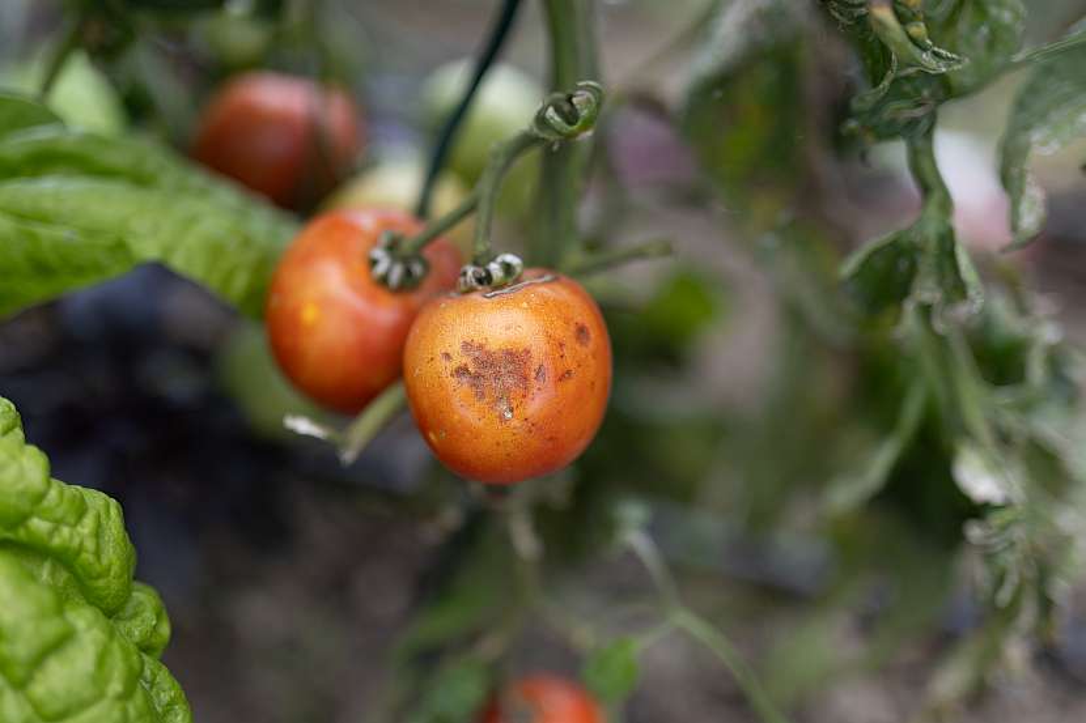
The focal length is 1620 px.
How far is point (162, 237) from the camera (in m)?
0.454
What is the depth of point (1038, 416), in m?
0.524
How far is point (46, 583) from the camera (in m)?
0.359
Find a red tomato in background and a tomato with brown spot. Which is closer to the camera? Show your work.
Red tomato in background: at (347, 306), depth ≈ 43.2 cm
Tomato with brown spot: at (510, 377), depth ≈ 38.7 cm
Depths: 38.7 < 43.2
Answer: tomato with brown spot
